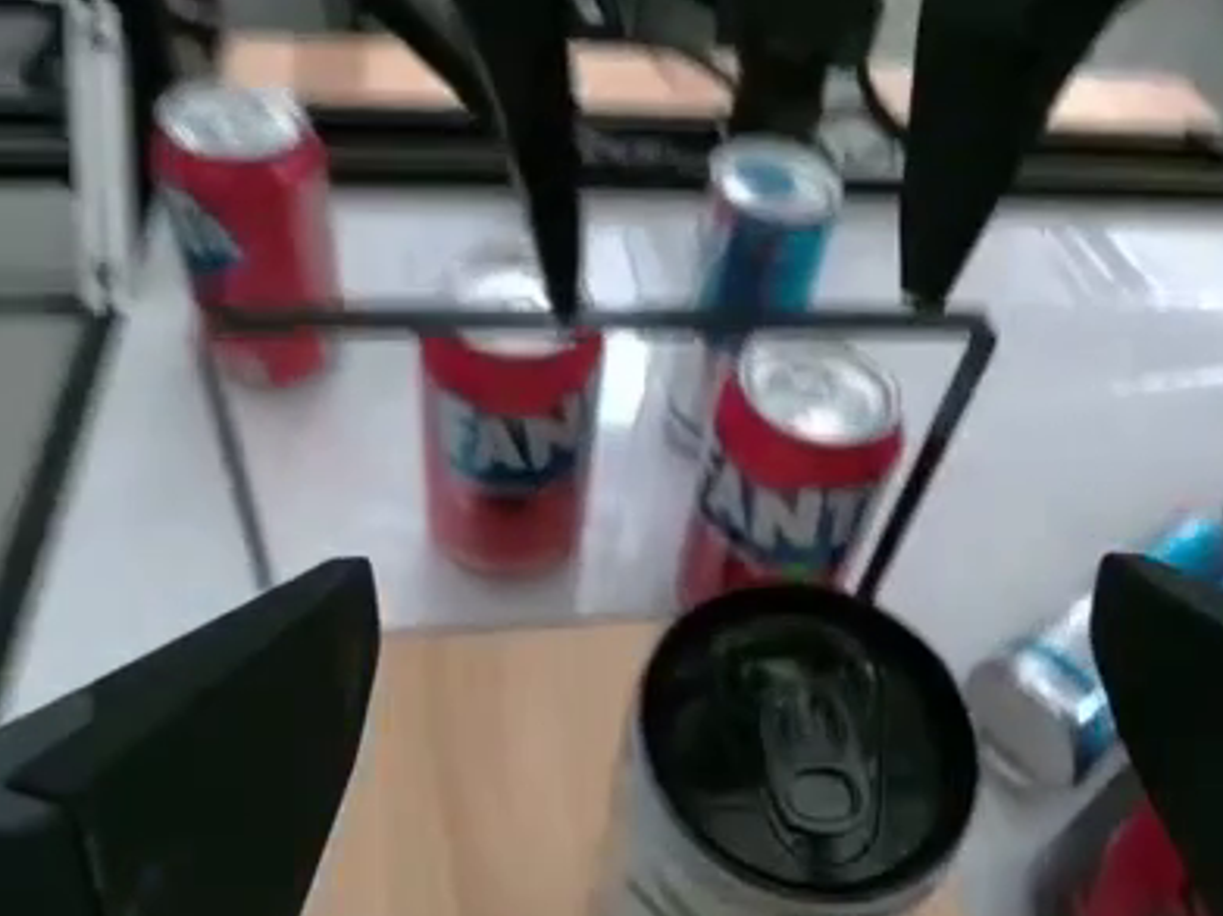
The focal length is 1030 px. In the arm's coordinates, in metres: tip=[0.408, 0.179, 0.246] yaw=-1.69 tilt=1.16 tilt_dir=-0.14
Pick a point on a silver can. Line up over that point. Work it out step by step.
Silver can: pixel (802, 751)
Going straight down, the gripper lands at: (688, 851)
Gap right in the picture: about 0.018 m
Gap up in the picture: about 0.016 m
Picture right, in the arm's axes = (cos(yaw), sin(yaw)) = (cos(-1.69), sin(-1.69)) = (-0.119, -0.993)
Picture up, in the arm's axes = (-sin(yaw), cos(yaw)) = (0.993, -0.119)
Move = gap right * picture right + gap up * picture up = 0.018 * (-0.119, -0.993) + 0.016 * (0.993, -0.119) = (0.014, -0.020) m
Target = tip + move = (0.408, 0.179) + (0.014, -0.020) = (0.422, 0.159) m
Distance to move = sqrt(0.014^2 + (-0.020)^2) = 0.024 m
Lined up already (within 0.02 m)? 0.024 >= 0.02, so no
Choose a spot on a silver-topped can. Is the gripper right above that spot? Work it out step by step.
Silver-topped can: pixel (1043, 720)
Going straight down, the gripper lands at: (688, 851)
Gap right in the picture: about 0.142 m
Gap up in the picture: about 0.121 m
Picture right, in the arm's axes = (cos(yaw), sin(yaw)) = (cos(-1.69), sin(-1.69)) = (-0.119, -0.993)
Picture up, in the arm's axes = (-sin(yaw), cos(yaw)) = (0.993, -0.119)
Move = gap right * picture right + gap up * picture up = 0.142 * (-0.119, -0.993) + 0.121 * (0.993, -0.119) = (0.103, -0.155) m
Target = tip + move = (0.408, 0.179) + (0.103, -0.155) = (0.511, 0.024) m
Distance to move = sqrt(0.103^2 + (-0.155)^2) = 0.186 m
Lined up (within 0.02 m)? 0.186 >= 0.02, so no
